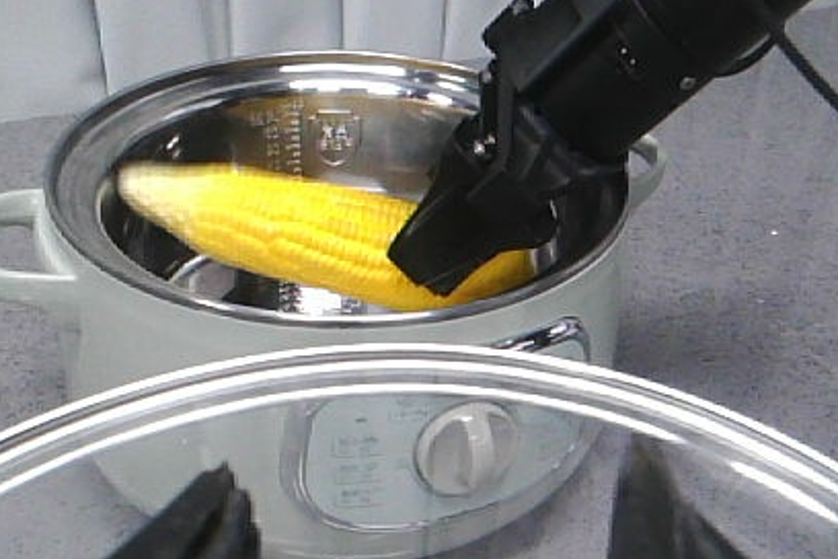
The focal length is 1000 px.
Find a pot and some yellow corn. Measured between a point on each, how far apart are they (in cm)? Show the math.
Pot: at (105, 288), depth ≈ 34.8 cm
Yellow corn: at (288, 229), depth ≈ 41.4 cm
Gap in the image plane ≈ 5.9 cm
Depth gap = 41.4 − 34.8 = 6.6 cm
Total distance = √(gap in the image plane² + depth gap²) = √(5.9² + 6.6²) = 8.9 cm
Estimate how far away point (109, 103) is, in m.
0.444
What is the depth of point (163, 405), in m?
0.191
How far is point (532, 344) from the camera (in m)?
0.354
